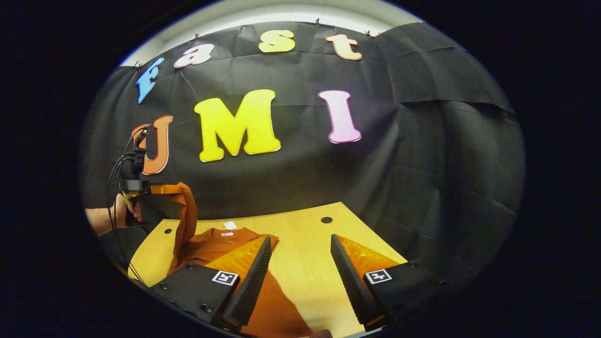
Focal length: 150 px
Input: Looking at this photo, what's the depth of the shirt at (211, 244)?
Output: Looks like 45 cm.
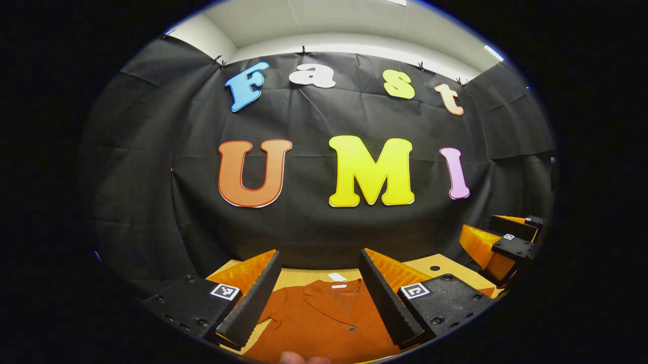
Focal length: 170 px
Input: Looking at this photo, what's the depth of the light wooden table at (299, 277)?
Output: Looks like 56 cm.
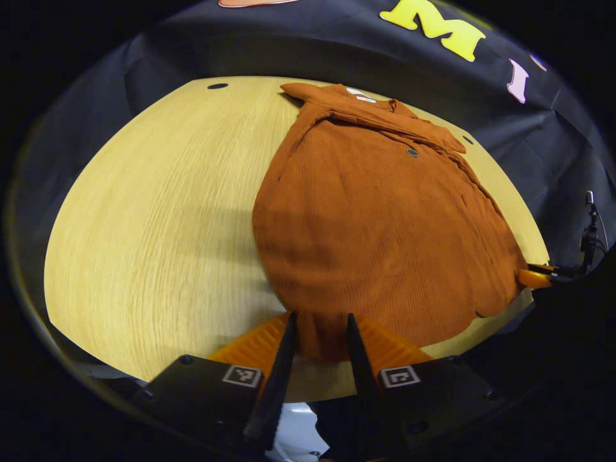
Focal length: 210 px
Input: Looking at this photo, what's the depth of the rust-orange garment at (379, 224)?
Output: Looks like 18 cm.
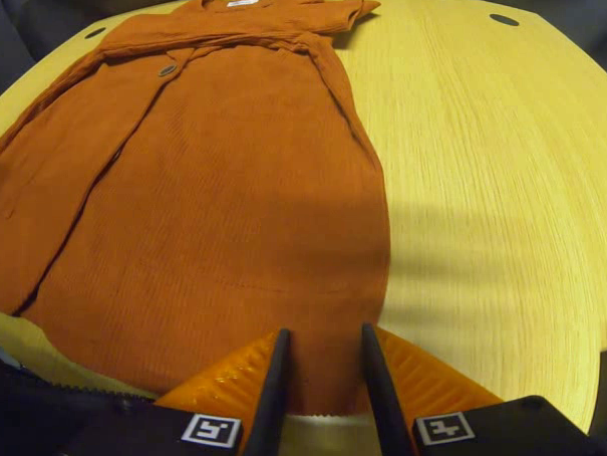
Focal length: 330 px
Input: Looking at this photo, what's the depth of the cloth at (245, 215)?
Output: Looks like 19 cm.
